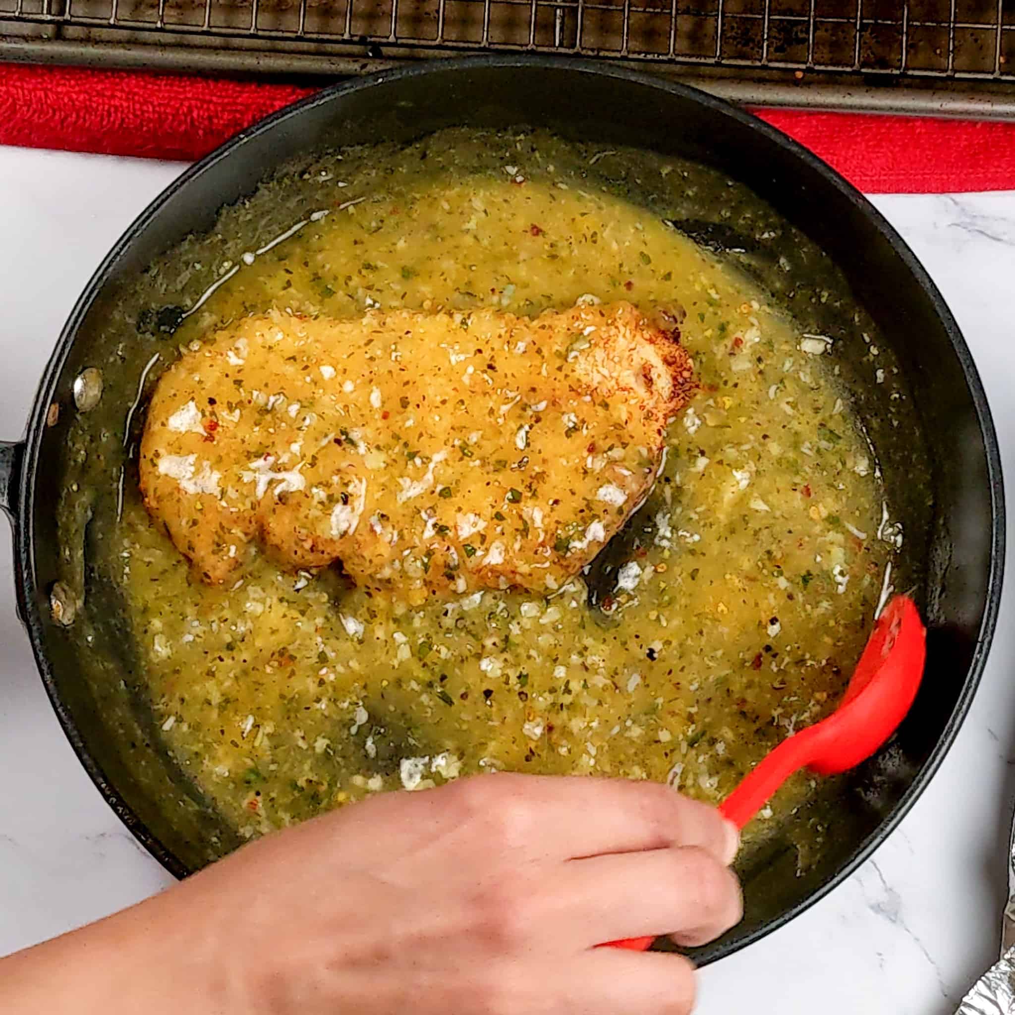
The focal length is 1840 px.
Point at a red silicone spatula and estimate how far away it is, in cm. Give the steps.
Position in the image: (847, 724)
Edges: (624, 946), (926, 632)
Size in the image = √((926 - 624)² + (946 - 632)²) = 436 px
Actual size ≈ 12.9 cm
Distance = focal length · actual size / size in the image = 1840 · 12.9 / 436 = 54.4 cm
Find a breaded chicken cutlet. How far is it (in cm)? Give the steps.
Position in the image: (412, 445)
Edges: (140, 465), (672, 416)
Size in the image = √((672 - 140)² + (465 - 416)²) = 534 px
Actual size ≈ 16.6 cm
Distance = focal length · actual size / size in the image = 1840 · 16.6 / 534 = 57.2 cm
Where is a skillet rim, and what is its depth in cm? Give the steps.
Position in the image: (590, 68)
Edges: (35, 395), (1002, 480)
Size in the image = √((1002 - 35)² + (480 - 395)²) = 971 px
Actual size ≈ 28.4 cm
Distance = focal length · actual size / size in the image = 1840 · 28.4 / 971 = 53.8 cm
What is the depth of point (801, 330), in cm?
60.6
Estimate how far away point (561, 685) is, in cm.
58.0
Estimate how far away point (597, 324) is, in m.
0.576
